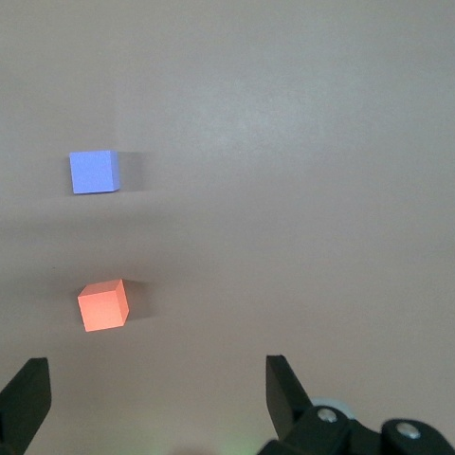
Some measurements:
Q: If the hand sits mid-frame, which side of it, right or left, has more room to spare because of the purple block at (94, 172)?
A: right
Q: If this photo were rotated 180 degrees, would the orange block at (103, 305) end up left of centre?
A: no
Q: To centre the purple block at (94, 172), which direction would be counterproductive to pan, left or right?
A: right
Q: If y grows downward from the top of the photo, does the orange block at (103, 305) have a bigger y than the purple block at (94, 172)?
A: yes
